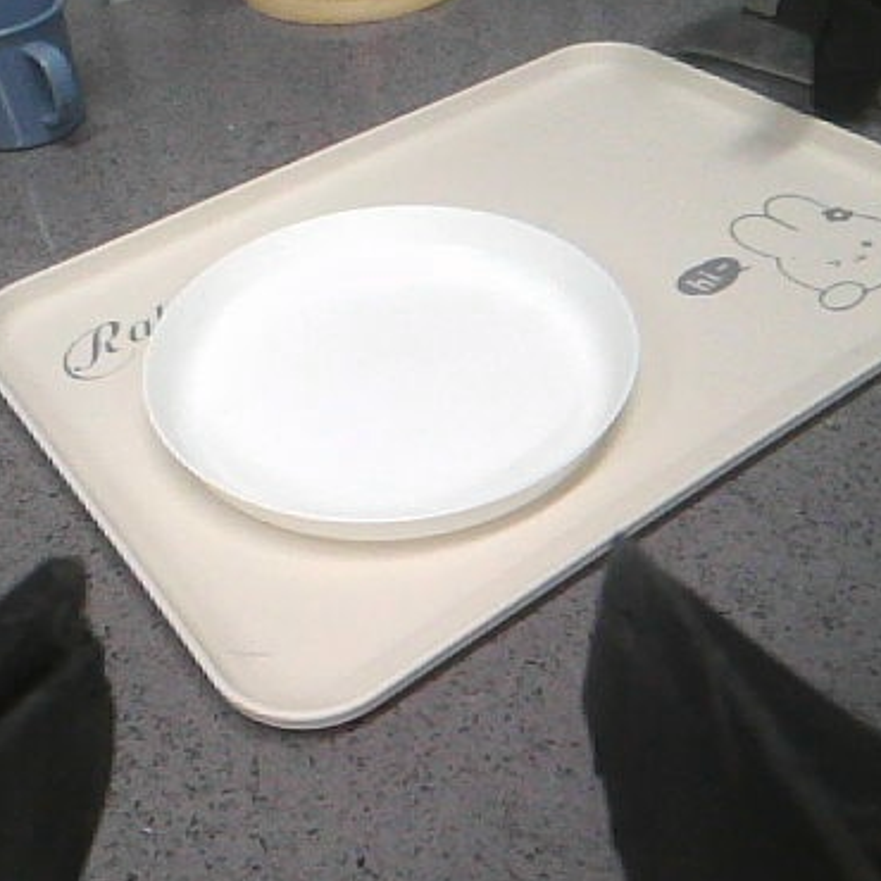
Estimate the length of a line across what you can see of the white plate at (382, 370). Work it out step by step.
Actual size ≈ 18.0 cm
Edges: (146, 371), (634, 371)
Size in pixels = 634 - 146 = 488 px
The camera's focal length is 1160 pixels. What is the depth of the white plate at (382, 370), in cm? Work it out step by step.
Depth = focal length × actual size / size in pixels = 1160 × 18.0 / 488 = 42.8 cm
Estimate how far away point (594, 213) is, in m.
0.524
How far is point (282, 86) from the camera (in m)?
0.657
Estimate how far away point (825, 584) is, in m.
0.358
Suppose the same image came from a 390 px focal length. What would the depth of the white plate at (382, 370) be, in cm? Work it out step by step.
Depth = focal length × actual size / size in pixels = 390 × 18.0 / 488 = 14.4 cm
